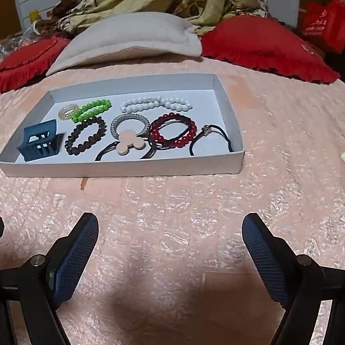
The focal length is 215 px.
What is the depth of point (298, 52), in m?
0.403
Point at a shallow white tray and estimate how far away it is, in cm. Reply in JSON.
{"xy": [123, 168], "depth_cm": 23.2}
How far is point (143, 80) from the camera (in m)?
0.371
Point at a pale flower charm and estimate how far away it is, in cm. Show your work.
Pixel: (128, 144)
Endpoints: (117, 145), (140, 137)
Size in the image = √((140 − 117)² + (145 − 137)²) = 24 px
Actual size ≈ 3.1 cm
Depth = focal length × actual size / size in the image = 215 × 3.1 / 24 = 27.8 cm
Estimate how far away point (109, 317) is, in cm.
13.8
